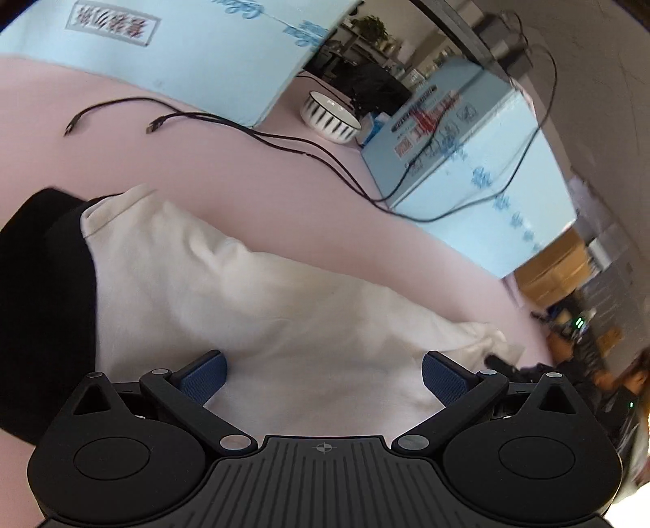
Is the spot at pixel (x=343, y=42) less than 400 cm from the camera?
yes

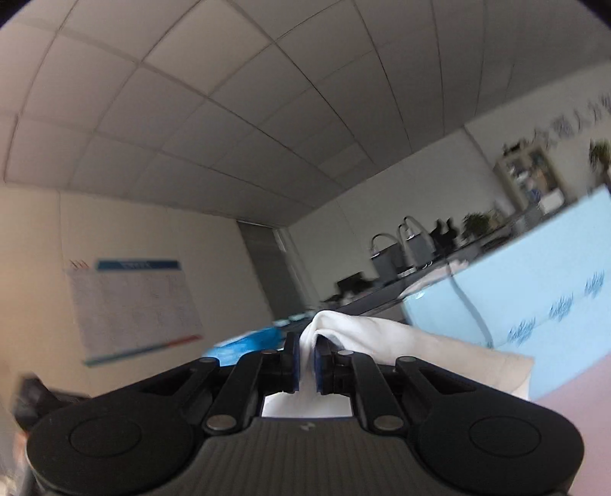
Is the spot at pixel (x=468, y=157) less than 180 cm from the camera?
no

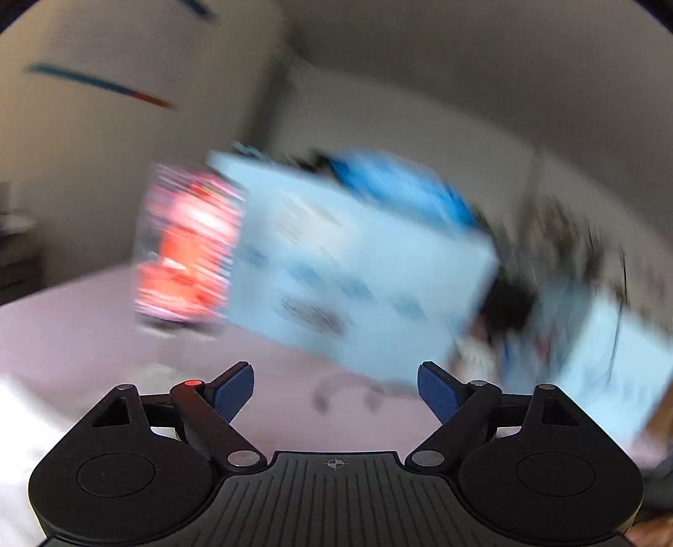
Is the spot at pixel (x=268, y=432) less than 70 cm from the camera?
yes

